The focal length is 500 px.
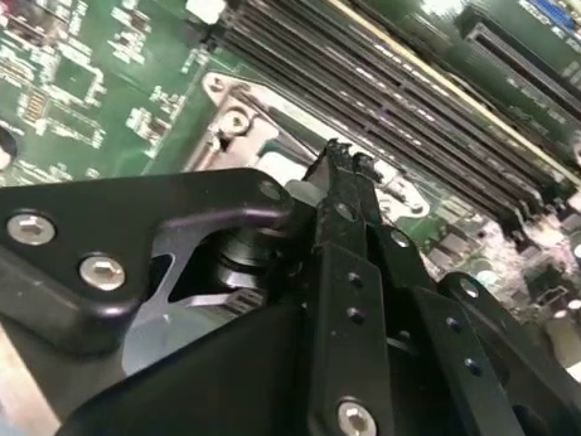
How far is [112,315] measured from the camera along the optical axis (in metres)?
0.067

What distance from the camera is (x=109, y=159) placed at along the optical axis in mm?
207

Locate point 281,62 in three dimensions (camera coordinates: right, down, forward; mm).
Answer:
(-3, -53, 171)

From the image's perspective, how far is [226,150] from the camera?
0.191 metres

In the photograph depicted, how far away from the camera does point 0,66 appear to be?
186mm

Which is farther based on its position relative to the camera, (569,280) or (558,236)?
(569,280)

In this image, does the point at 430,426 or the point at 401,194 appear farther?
the point at 401,194

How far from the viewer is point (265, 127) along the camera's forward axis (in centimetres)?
18.2

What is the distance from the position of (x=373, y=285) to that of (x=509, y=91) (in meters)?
0.114

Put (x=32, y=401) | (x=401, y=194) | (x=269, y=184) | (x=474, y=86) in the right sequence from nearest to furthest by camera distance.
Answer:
(x=32, y=401), (x=269, y=184), (x=474, y=86), (x=401, y=194)

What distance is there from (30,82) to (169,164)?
0.194 feet

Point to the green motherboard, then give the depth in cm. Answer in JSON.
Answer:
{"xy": [68, 44], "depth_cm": 17.8}

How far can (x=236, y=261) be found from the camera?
4.26 inches

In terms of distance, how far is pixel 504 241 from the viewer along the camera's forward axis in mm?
212

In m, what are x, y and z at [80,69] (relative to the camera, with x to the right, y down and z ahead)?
(-0.077, -0.054, 0.183)

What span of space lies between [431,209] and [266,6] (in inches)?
4.07

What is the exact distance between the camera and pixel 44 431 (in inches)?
2.54
